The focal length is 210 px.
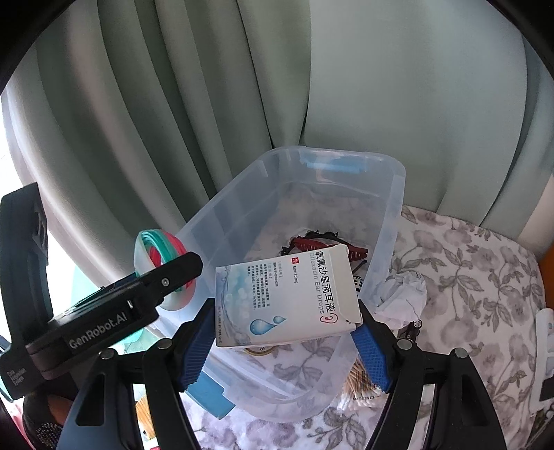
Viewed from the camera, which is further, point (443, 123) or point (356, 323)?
point (443, 123)

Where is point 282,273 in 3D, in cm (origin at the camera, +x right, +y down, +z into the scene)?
(0.1, 1.5, 10.7)

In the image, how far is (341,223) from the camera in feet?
1.314

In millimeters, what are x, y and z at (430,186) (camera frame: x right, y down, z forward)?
(275, -105, 312)

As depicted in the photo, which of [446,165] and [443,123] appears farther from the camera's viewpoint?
[446,165]

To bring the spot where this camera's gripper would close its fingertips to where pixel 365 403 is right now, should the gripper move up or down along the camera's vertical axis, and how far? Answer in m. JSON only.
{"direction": "down", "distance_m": 0.140}

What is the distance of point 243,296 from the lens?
0.343ft

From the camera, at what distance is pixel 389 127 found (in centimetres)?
25.8

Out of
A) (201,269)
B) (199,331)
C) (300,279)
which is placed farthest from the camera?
(201,269)

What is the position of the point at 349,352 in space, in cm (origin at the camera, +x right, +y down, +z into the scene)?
(4.0, 6.4, 10.9)

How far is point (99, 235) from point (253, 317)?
223 mm

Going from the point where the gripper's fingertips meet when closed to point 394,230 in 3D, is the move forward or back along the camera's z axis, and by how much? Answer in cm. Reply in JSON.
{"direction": "forward", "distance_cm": 3.4}

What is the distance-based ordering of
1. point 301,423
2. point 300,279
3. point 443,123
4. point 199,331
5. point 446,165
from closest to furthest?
1. point 199,331
2. point 300,279
3. point 301,423
4. point 443,123
5. point 446,165

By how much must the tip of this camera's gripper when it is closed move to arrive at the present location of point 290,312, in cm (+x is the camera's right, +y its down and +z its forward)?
(0.3, -0.4, -3.3)

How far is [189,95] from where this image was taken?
0.782 feet

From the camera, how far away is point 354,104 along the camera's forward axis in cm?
25.0

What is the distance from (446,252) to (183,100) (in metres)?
0.505

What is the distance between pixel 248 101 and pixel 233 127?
5.6cm

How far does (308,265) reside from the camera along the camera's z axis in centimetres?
10.7

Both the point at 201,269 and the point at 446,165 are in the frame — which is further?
the point at 446,165

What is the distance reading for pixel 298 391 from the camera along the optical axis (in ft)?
0.737

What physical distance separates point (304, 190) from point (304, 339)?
0.968ft

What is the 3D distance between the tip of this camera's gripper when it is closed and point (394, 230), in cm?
11.2

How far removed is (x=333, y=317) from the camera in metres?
0.092

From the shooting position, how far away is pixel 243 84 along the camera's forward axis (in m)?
0.288

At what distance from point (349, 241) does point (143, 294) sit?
34.3 centimetres

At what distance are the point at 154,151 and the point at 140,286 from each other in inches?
9.57
